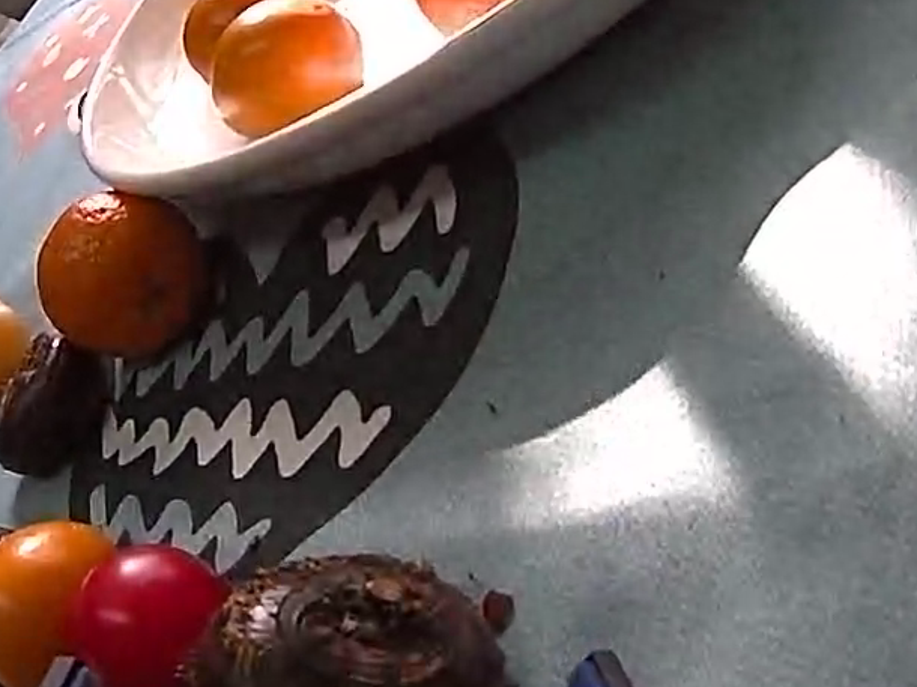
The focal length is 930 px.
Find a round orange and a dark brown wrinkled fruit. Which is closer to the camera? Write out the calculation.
Round orange: pixel (124, 274), depth: about 23.0 cm
Dark brown wrinkled fruit: pixel (357, 681), depth: about 11.7 cm
Depths: 11.7 < 23.0
Closer to the camera: dark brown wrinkled fruit
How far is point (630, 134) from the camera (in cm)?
16.9
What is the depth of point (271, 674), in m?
0.119
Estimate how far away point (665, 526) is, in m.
0.127
